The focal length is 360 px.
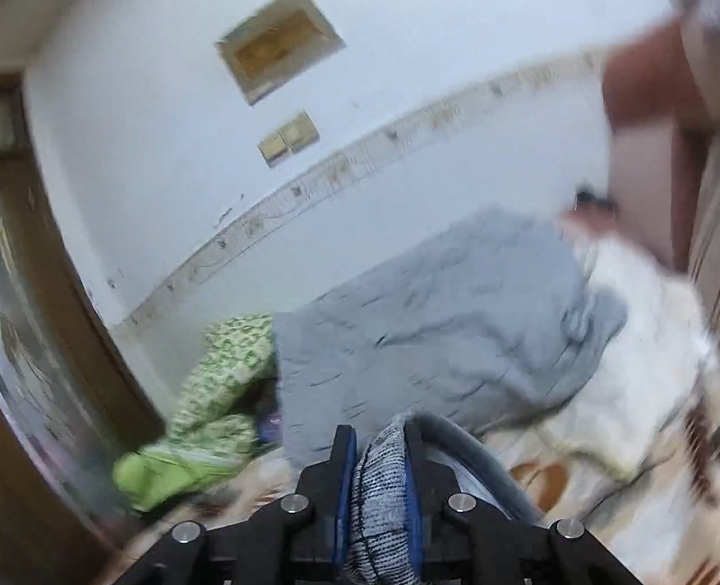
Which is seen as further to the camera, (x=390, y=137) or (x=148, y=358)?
(x=148, y=358)

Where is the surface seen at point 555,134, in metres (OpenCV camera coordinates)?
(0.487, -0.422, 0.750)

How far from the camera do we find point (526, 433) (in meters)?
0.46

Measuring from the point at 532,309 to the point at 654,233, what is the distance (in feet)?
1.35

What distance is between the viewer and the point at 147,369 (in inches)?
50.33

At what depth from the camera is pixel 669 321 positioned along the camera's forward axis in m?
0.36

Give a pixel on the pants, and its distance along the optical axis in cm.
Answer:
[387,506], 8.0 cm

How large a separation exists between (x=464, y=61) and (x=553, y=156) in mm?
337

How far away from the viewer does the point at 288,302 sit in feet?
3.46

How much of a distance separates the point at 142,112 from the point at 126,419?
1163 mm

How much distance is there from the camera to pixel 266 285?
1.06 meters

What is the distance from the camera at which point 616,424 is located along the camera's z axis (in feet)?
1.05

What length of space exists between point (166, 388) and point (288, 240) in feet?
2.88

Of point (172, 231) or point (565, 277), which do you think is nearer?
point (565, 277)

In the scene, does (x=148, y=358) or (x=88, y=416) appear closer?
(x=88, y=416)

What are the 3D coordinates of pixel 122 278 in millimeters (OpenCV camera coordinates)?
(-963, -91, 1215)

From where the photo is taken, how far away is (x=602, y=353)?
0.38 m

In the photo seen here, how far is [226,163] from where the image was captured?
38.62 inches
